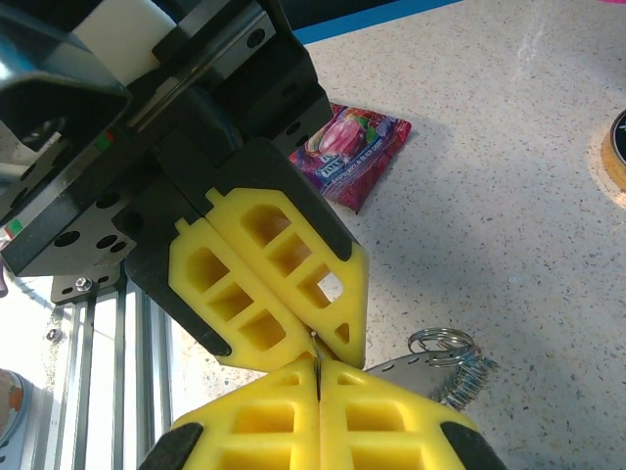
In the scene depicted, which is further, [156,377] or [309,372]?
[156,377]

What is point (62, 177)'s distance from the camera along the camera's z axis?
9.8 centimetres

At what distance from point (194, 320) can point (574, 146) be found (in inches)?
16.96

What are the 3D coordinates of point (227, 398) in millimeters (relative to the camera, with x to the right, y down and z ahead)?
(-17, 30, 73)

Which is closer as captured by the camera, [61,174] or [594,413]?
[61,174]

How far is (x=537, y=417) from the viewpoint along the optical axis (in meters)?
0.255

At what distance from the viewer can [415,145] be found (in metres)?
0.422

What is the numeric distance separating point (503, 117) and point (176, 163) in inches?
16.93

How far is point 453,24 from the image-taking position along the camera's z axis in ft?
1.829

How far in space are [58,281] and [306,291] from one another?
358 millimetres

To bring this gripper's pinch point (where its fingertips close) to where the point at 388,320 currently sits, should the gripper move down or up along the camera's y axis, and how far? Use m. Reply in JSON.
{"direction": "down", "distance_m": 0.031}

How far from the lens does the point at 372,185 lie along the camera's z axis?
0.389 m

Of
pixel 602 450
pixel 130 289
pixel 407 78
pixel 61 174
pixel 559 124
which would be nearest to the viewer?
pixel 61 174

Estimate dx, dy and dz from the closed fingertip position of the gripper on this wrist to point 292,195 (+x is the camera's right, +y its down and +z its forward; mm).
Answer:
(-7, -46, 5)

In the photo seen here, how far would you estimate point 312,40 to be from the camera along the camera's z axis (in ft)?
1.952

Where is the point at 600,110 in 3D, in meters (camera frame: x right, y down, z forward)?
(0.313, -0.141, 0.415)

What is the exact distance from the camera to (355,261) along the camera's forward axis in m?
0.102

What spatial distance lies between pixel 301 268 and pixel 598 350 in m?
0.281

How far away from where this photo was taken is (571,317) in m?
0.290

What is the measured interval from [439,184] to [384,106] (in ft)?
0.469

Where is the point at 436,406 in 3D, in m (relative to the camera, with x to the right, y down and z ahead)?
(0.022, 0.030, 0.068)

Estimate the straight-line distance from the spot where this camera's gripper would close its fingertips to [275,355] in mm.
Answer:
18

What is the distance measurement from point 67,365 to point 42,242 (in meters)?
0.285

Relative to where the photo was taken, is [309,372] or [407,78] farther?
[407,78]

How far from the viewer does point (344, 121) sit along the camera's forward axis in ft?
1.337

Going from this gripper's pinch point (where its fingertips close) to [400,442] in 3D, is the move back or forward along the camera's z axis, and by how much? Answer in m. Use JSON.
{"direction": "back", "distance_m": 0.034}

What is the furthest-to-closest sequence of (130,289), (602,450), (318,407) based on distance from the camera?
(130,289) → (602,450) → (318,407)
